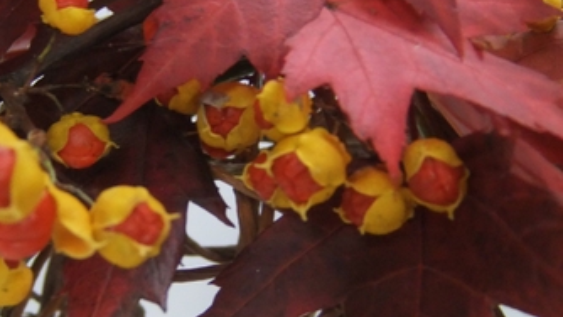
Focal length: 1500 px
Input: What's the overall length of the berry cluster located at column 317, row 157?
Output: Roughly 3.7 cm
